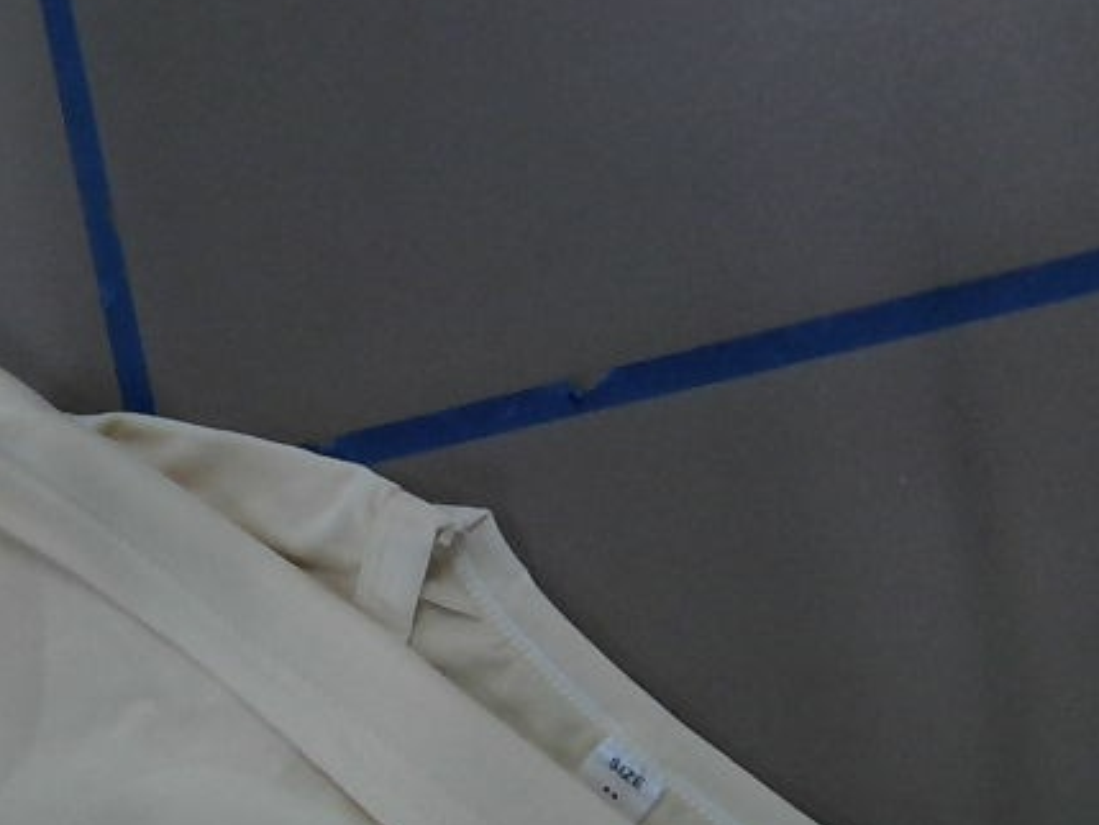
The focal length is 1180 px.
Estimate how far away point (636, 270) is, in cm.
30.5
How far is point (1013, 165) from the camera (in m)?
0.279
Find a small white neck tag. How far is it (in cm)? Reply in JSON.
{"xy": [616, 769], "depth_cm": 30.7}
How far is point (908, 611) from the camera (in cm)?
29.0
